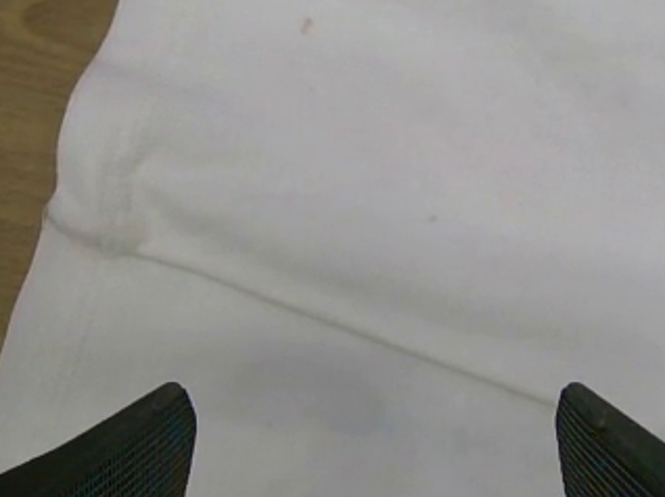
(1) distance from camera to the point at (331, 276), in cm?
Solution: Approx. 23 centimeters.
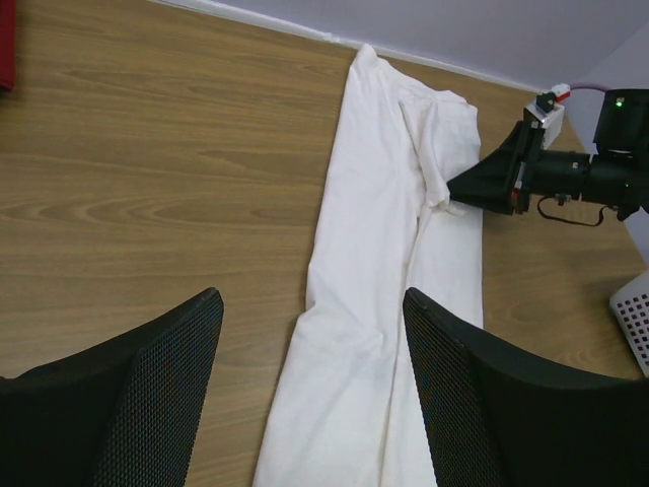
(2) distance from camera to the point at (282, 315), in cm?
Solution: Approx. 39 centimeters.
